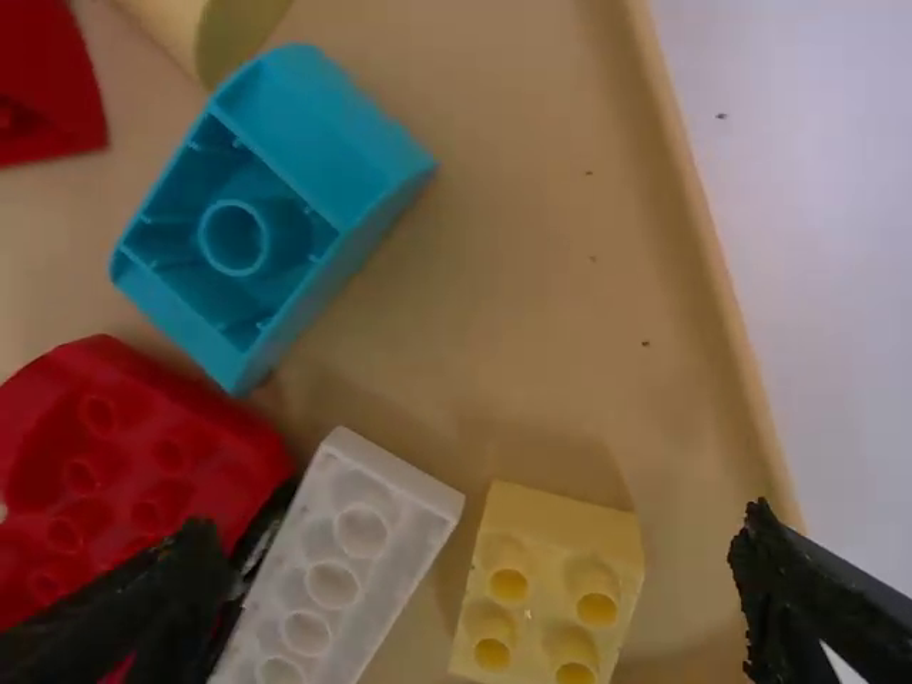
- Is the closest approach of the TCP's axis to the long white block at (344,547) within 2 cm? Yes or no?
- no
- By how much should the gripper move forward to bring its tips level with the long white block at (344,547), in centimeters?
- 1.7 cm
